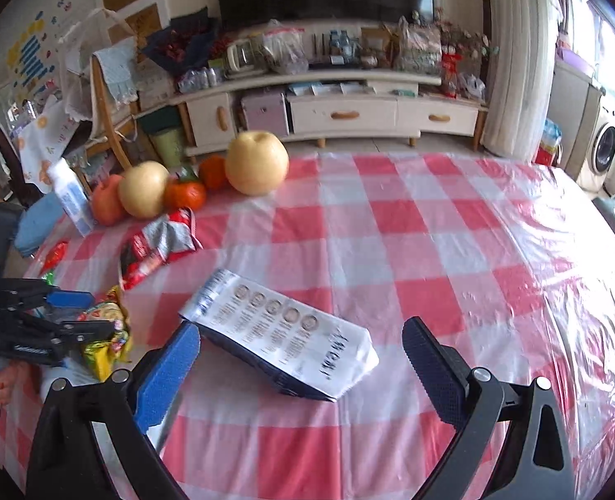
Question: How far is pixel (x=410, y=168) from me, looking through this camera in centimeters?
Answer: About 33.6 cm

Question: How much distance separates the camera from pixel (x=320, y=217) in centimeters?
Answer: About 27.7 cm

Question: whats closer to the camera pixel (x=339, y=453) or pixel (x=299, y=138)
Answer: Pixel (x=339, y=453)

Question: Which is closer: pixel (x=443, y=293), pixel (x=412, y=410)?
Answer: Pixel (x=412, y=410)

